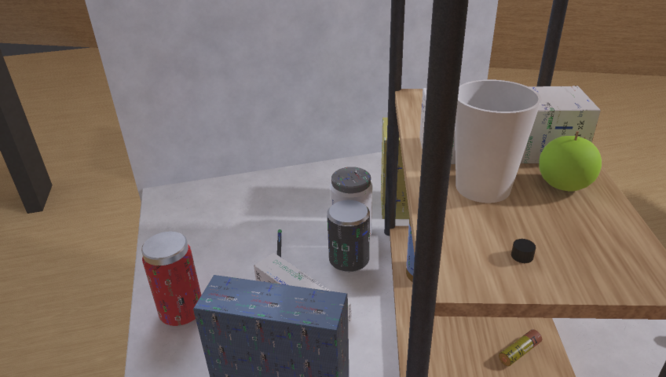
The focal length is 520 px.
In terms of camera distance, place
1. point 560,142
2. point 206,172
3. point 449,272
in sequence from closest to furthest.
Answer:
1. point 449,272
2. point 560,142
3. point 206,172

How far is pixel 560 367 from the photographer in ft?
2.386

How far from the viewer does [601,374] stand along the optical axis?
0.735 meters

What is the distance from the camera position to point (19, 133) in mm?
2302

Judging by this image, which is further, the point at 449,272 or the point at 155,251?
the point at 155,251

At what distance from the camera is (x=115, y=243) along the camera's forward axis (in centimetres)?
221.7

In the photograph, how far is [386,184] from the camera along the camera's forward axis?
3.123 ft

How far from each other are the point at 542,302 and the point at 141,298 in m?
0.676

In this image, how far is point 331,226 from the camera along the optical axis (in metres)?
0.885

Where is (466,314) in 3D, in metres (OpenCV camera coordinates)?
(0.117, 0.111, 0.459)

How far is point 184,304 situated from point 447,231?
1.515 ft

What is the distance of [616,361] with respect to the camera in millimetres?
752

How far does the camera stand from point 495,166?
1.788 feet

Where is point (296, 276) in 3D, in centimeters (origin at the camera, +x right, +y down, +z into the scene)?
(-6.1, 14.7, 86.6)

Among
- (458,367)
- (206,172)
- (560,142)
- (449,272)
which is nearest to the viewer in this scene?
(449,272)

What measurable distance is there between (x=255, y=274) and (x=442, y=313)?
19.76 inches

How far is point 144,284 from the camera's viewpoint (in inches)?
36.06

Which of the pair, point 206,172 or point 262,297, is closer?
point 262,297

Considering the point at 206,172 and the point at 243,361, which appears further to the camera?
the point at 206,172

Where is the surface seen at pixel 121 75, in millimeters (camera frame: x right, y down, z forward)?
(-422, -225, 1041)

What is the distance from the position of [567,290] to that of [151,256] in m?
0.558

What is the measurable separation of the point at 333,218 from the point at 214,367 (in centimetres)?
33.8

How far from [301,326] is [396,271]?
38.6cm
